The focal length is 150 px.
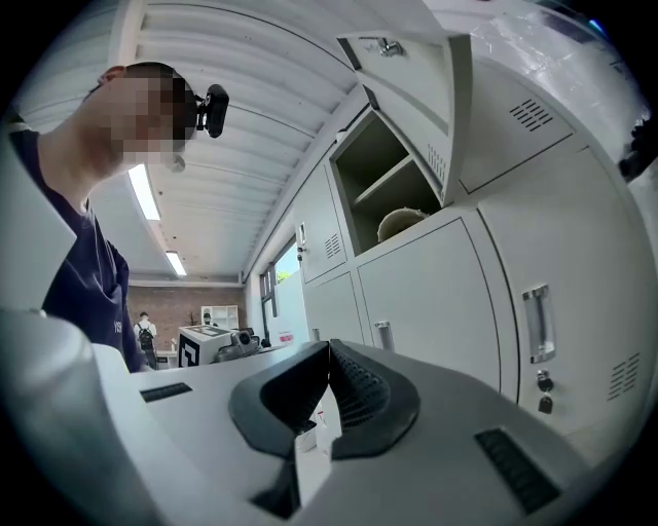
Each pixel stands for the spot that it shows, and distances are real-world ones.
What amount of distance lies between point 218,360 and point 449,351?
356 mm

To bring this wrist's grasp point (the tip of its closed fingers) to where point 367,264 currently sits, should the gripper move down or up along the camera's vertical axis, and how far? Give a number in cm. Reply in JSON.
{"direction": "up", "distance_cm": 5.0}

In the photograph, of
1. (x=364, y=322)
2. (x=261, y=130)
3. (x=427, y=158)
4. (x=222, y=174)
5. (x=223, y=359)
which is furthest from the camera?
(x=222, y=174)

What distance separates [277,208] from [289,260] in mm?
989

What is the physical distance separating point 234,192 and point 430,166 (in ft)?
7.10

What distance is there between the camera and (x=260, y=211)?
218.0 cm

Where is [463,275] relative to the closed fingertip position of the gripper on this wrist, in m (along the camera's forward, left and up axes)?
(0.107, -0.231, 0.032)

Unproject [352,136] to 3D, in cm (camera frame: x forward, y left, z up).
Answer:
(45.7, -8.0, 44.9)

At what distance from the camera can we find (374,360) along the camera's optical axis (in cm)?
7.5

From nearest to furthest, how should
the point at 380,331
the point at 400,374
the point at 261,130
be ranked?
the point at 400,374, the point at 380,331, the point at 261,130

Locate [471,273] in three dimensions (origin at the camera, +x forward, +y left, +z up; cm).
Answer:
(20.3, -23.3, -1.7)

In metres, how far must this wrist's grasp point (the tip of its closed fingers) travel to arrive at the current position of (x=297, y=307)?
2.29

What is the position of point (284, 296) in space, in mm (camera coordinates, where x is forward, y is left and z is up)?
(2667, 798, -588)

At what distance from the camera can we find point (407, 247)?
30.0 centimetres

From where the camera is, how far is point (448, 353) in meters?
0.21

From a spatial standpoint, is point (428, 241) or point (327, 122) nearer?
point (428, 241)

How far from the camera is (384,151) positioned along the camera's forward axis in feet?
1.70

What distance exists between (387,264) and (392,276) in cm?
3.1

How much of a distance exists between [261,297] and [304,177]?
10.043 ft

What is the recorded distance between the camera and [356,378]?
7.3 cm

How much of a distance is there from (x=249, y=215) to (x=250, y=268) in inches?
68.78

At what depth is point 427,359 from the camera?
243 millimetres

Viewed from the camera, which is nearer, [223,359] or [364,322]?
[223,359]

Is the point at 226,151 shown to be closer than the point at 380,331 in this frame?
No

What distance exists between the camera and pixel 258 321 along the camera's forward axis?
3408mm

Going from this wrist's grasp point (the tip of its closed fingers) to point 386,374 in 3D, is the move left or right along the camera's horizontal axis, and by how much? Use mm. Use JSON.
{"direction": "right", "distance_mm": 33}

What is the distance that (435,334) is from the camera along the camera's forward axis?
24.0 centimetres
